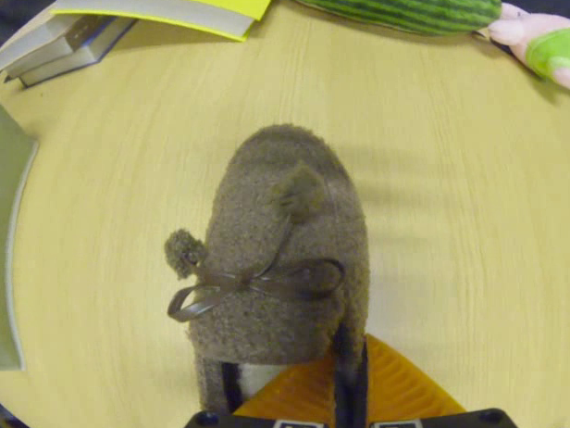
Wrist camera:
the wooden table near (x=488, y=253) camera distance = 177 millimetres.
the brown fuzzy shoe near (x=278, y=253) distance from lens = 108 millimetres.
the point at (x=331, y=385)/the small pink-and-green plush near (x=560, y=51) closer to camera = The point at (x=331, y=385).
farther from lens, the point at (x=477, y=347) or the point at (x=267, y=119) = The point at (x=267, y=119).
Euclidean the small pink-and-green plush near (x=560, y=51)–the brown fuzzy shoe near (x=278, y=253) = 381 millimetres.
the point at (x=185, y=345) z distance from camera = 165 millimetres.
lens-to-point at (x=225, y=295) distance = 99 millimetres.
